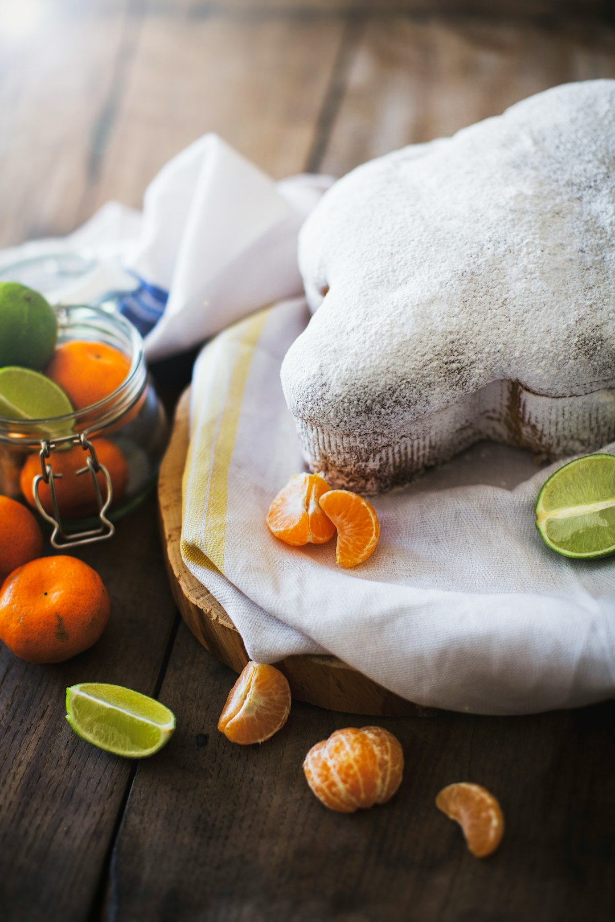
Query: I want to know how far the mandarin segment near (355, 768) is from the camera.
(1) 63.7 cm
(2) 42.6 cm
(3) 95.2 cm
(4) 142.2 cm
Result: (2)
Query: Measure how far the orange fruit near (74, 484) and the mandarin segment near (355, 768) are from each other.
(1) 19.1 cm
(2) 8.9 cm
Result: (1)
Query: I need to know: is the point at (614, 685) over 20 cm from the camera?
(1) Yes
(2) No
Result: (1)
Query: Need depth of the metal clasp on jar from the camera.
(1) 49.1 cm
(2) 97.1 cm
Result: (1)
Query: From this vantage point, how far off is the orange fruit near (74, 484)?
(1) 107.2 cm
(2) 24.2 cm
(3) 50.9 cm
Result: (3)
